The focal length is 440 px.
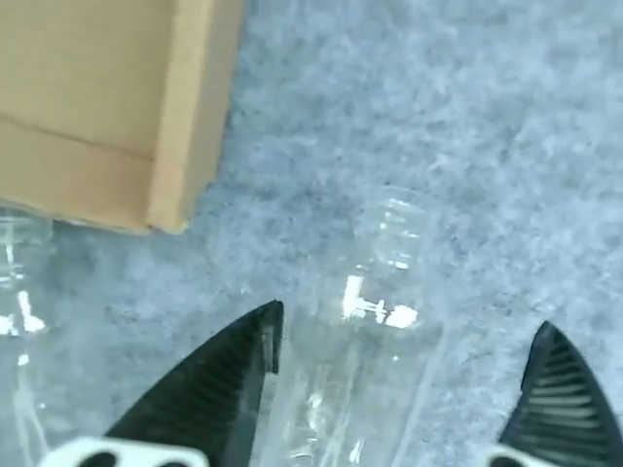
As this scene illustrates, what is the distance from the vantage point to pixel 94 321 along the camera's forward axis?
14.4cm

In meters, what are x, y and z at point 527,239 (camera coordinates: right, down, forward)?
(0.060, 0.002, 0.129)

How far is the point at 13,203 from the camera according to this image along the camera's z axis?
0.279 ft

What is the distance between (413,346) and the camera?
144 millimetres

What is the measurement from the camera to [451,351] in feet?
0.48

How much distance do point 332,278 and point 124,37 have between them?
0.09 metres

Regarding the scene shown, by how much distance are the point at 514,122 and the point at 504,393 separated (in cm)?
9.2

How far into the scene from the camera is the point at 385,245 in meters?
0.13

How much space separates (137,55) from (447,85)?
7.9 cm

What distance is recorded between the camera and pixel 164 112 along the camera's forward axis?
0.252 ft

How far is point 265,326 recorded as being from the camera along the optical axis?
0.11 m

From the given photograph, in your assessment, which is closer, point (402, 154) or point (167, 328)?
point (402, 154)

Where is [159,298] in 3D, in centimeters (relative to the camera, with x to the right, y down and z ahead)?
(-5.2, 2.0, 14.0)

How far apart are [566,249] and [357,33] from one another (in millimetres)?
86

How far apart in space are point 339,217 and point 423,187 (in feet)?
0.08

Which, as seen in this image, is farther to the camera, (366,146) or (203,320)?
(203,320)

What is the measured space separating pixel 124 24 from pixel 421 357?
0.13m

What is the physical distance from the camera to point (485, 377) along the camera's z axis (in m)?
0.15

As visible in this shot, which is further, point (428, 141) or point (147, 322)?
point (147, 322)

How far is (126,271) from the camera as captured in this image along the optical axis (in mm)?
137

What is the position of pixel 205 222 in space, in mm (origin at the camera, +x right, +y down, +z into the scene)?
(-34, -3, 129)
